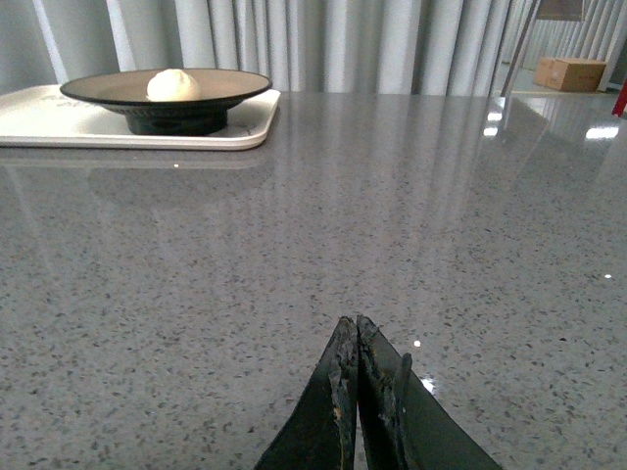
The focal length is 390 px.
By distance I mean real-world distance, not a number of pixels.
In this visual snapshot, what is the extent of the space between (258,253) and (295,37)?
51.8cm

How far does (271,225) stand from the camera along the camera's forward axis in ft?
0.865

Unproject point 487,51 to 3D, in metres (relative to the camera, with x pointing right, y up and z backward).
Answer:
(0.285, 0.309, -0.634)

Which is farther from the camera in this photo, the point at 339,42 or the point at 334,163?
the point at 339,42

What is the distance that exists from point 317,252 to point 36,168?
28.4 cm

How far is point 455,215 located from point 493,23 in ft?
1.641

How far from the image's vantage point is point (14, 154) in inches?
14.87

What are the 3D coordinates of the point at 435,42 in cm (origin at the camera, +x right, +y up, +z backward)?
(20.2, 32.8, -64.4)

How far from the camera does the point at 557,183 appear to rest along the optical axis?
13.39 inches

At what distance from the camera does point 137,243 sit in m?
0.241

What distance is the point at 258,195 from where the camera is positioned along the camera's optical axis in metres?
0.306

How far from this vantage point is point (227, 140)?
385 mm

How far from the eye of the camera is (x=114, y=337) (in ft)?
0.564

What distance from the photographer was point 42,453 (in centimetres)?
12.8

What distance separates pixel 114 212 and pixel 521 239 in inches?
11.00

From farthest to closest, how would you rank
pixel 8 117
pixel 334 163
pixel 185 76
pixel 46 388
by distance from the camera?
pixel 8 117 > pixel 185 76 > pixel 334 163 > pixel 46 388

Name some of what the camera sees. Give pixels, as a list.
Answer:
- cardboard box [568, 73]

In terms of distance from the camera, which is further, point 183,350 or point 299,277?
point 299,277
